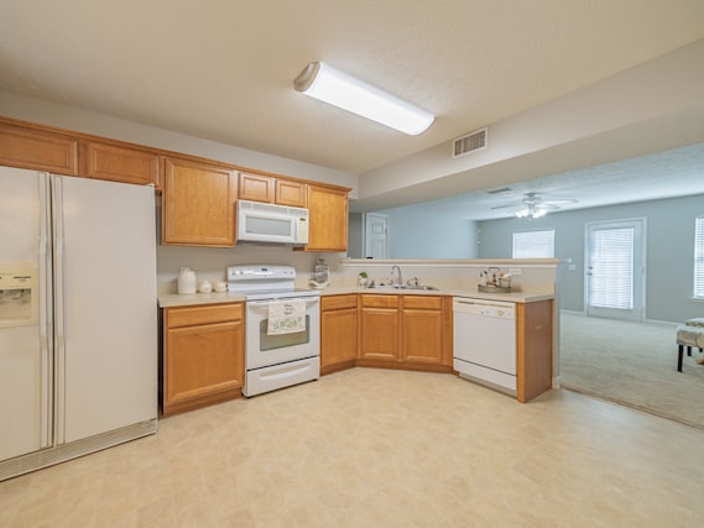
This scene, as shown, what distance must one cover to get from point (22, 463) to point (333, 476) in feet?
5.89

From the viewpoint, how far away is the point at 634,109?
2.10m

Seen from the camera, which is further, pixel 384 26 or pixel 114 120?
pixel 114 120

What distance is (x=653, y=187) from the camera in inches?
210

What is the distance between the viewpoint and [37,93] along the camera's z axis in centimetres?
216

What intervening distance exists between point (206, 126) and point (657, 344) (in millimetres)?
6743

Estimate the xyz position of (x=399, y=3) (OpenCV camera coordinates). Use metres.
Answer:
(0.23, -1.29, 1.52)

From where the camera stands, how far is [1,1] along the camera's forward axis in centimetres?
140

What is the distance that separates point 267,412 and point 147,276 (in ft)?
4.61

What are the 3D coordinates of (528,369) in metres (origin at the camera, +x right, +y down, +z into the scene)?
(1.56, 0.93, 2.78)

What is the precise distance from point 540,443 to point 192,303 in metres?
2.73

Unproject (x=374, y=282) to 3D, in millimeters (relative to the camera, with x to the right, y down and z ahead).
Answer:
(280, 249, 4102)

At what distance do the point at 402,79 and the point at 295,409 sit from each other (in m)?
2.66

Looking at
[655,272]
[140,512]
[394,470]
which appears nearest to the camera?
[140,512]

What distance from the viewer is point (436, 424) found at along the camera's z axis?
2322 millimetres

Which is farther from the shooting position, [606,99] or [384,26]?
[606,99]

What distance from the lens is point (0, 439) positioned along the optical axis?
1599 mm

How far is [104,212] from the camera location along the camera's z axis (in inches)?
75.1

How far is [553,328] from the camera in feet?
10.3

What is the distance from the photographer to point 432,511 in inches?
59.8

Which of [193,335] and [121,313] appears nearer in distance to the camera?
[121,313]

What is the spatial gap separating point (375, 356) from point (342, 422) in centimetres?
122

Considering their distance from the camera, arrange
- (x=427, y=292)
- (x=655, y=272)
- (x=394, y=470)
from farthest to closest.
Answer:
(x=655, y=272), (x=427, y=292), (x=394, y=470)
